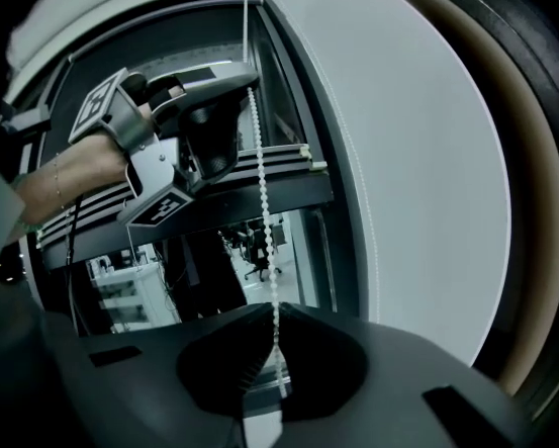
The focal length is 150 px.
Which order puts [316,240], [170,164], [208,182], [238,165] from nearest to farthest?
[170,164]
[208,182]
[238,165]
[316,240]

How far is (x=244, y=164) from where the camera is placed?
276 mm

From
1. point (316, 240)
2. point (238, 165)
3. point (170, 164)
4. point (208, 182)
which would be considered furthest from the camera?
point (316, 240)

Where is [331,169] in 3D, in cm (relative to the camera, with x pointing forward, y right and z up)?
(32.0, 11.4, 12.1)

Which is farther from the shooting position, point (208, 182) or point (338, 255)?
point (338, 255)

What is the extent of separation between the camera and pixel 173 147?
0.100 m

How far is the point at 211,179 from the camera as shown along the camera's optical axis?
0.506ft

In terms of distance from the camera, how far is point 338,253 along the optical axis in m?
0.372

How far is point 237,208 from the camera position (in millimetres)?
282

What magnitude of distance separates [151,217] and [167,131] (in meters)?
0.081

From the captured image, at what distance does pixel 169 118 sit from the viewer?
0.339 feet

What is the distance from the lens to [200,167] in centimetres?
14.4

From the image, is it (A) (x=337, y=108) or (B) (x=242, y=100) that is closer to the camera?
(B) (x=242, y=100)

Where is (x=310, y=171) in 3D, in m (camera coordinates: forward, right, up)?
(0.316, 0.067, 0.113)

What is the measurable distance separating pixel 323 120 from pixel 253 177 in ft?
0.655

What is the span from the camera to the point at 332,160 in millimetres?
309

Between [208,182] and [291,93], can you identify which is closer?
[208,182]

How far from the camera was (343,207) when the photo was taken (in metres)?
0.321

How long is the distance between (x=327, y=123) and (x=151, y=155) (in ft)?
1.059

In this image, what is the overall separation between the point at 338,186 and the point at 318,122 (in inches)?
5.91

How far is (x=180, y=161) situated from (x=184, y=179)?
2.0cm

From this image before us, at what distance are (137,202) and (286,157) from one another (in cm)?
26.8

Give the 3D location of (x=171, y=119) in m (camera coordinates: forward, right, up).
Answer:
(0.105, -0.097, 0.095)
